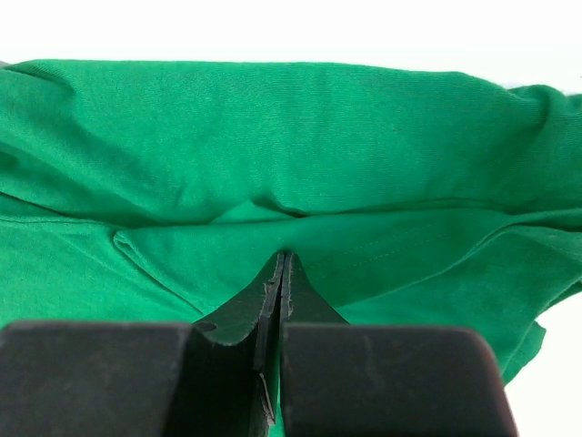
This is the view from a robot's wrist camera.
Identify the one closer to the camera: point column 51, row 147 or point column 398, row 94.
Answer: Point column 398, row 94.
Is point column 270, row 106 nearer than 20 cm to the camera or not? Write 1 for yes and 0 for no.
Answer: 1
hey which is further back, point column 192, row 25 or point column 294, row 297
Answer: Point column 192, row 25.
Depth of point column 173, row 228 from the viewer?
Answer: Roughly 15.1 cm.
